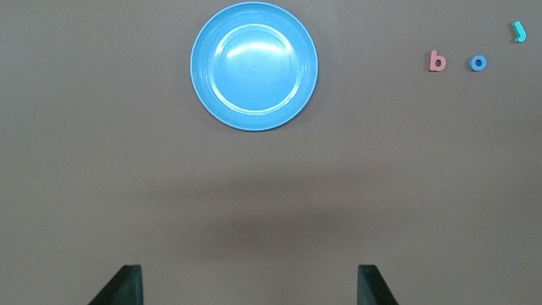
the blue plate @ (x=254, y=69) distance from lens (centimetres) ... 58.2
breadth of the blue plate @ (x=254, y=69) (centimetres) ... 19.7
